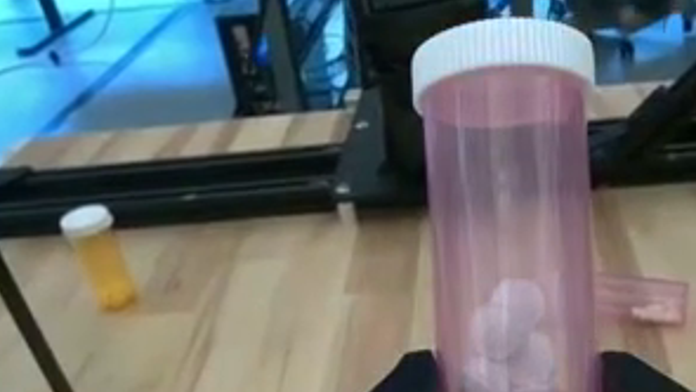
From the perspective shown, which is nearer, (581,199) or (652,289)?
(581,199)

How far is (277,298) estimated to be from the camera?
466mm

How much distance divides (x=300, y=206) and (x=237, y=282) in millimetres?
85

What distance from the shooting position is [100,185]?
2.024 feet

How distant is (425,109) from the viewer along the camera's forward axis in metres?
0.11

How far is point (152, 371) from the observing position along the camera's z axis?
16.71 inches

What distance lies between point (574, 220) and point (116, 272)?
41.9 cm

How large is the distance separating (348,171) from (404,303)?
0.14 m

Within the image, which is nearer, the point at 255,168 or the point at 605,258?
the point at 605,258

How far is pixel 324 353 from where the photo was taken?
0.41 m

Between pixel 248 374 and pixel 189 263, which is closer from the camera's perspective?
pixel 248 374

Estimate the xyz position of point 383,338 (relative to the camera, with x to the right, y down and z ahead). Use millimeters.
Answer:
(20, 78, 413)

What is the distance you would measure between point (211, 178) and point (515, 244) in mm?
518

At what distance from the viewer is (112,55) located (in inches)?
153.57

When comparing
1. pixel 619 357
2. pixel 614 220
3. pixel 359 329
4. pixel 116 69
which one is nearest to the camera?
pixel 619 357

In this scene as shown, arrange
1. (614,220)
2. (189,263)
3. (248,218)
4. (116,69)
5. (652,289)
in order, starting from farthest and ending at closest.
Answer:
1. (116,69)
2. (248,218)
3. (189,263)
4. (614,220)
5. (652,289)

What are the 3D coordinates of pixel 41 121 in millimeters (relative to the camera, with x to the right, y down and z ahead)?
(-1196, -285, 3213)

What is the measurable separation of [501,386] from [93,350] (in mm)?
400

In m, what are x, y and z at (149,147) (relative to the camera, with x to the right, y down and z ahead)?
(-0.170, -0.041, 0.697)

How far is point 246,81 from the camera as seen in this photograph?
2.56 m

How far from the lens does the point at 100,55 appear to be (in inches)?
154.71

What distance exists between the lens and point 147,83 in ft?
11.24

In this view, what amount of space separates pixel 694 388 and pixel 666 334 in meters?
0.04
